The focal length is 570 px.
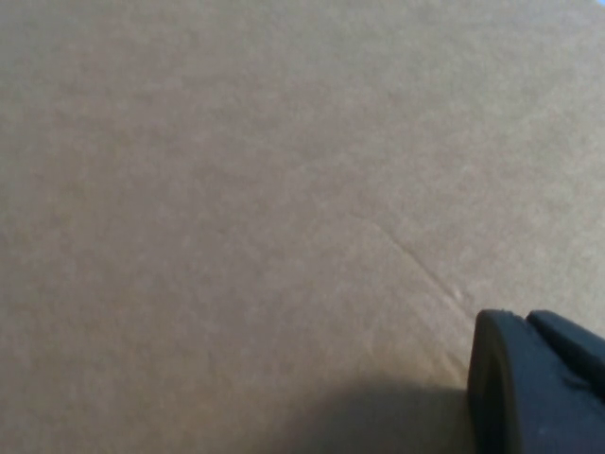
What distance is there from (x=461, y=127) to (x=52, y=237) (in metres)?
0.12

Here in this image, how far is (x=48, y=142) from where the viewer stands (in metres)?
0.15

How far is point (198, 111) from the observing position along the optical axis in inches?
6.47

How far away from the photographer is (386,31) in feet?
0.66

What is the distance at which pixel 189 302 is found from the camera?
0.13m

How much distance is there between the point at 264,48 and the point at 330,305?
9.6 centimetres

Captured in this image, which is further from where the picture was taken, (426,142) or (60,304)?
(426,142)

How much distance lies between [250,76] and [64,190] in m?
0.07

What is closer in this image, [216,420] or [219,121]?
[216,420]

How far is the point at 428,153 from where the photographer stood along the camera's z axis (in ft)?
0.55

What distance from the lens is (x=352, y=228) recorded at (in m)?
0.15

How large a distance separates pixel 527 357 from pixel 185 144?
0.10m

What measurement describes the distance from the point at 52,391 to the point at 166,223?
0.04m

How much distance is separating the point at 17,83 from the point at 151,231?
0.07 m

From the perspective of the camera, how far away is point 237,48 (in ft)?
0.61

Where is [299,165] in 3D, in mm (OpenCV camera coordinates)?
(1, -19, 157)

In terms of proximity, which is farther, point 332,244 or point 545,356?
point 332,244

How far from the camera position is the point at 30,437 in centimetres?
10.9

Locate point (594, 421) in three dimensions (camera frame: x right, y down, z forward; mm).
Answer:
(39, 25, 76)

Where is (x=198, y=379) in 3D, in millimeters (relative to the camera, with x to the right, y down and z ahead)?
(-20, 30, 118)

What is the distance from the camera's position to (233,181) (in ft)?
0.49
